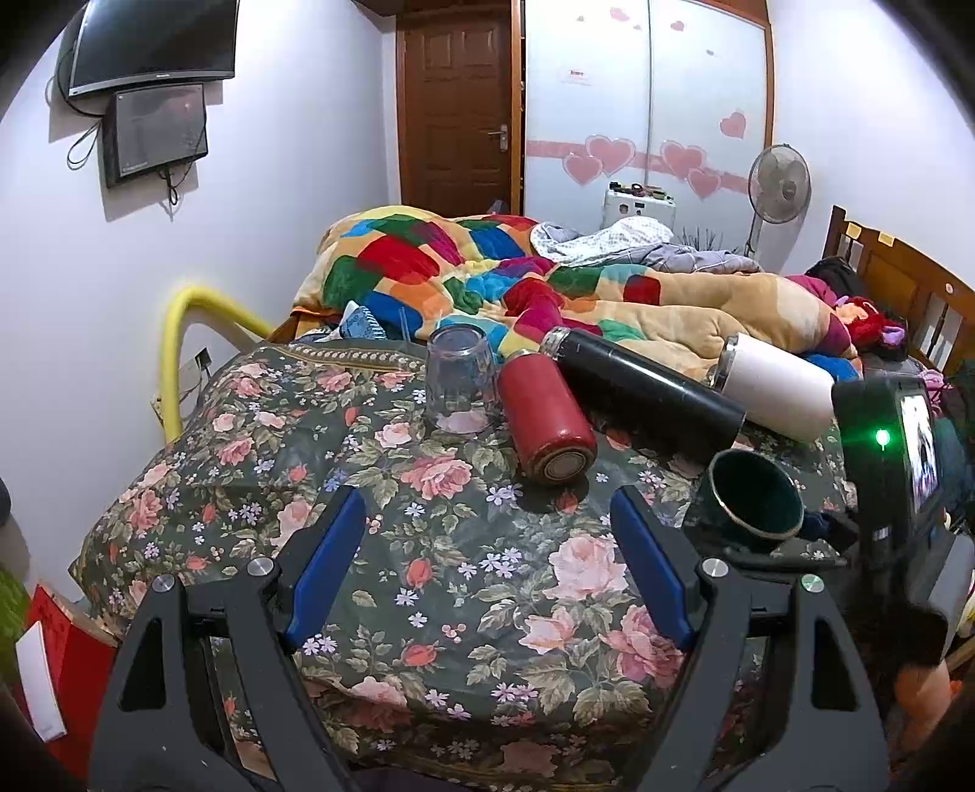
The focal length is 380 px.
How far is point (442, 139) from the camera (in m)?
2.268
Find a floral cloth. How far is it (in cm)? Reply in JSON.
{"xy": [489, 644], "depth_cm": 19.7}
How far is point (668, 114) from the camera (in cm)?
147.7
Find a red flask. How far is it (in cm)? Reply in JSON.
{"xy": [553, 435], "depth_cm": 26.5}
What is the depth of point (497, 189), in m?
2.453
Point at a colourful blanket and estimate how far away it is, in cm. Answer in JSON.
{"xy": [425, 270], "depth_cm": 72.8}
